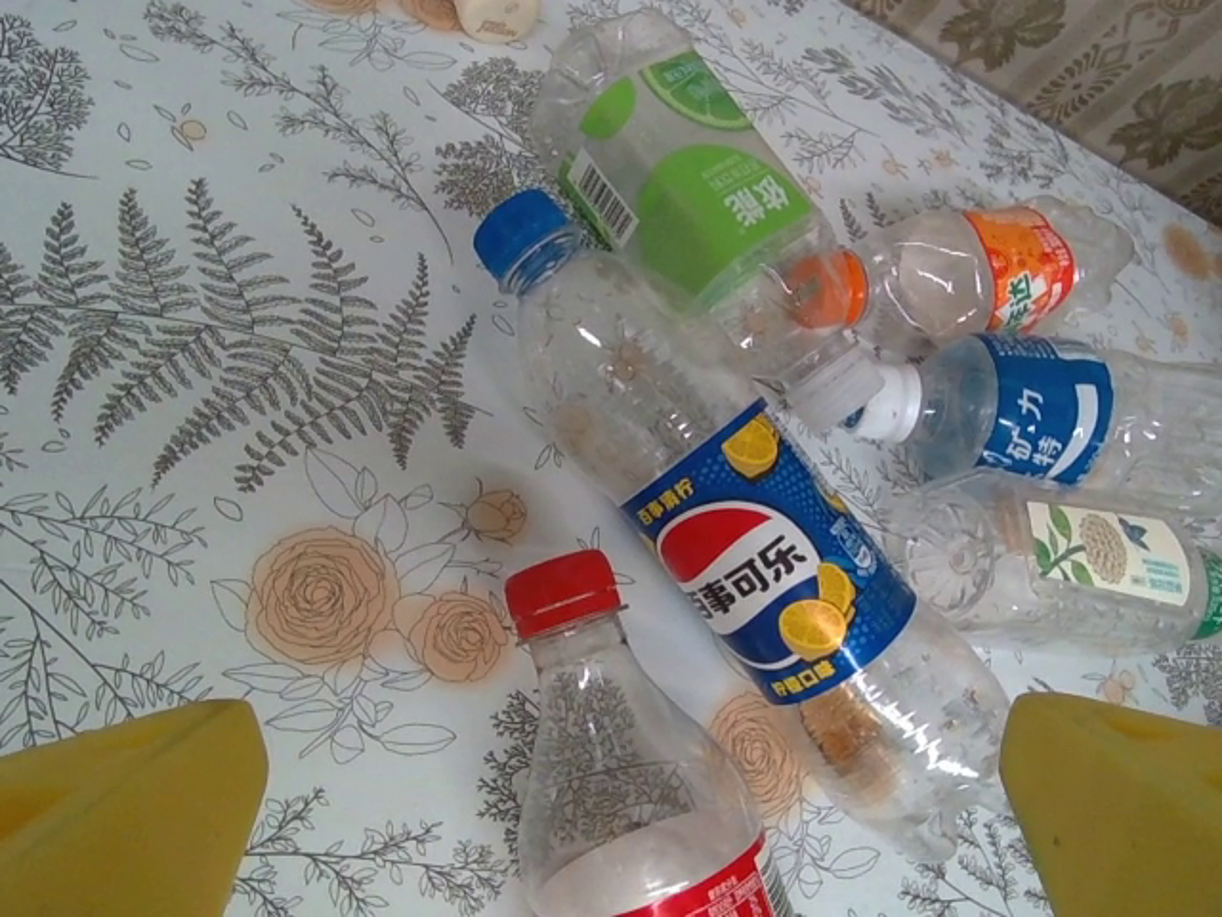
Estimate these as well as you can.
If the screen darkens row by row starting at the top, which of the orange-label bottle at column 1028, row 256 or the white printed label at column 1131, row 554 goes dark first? the orange-label bottle
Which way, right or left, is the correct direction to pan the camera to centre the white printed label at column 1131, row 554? right
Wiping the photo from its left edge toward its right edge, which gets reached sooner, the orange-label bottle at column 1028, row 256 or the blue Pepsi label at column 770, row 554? the blue Pepsi label
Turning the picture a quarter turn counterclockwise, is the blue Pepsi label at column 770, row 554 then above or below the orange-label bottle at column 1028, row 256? below
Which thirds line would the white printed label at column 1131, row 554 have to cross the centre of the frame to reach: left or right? left
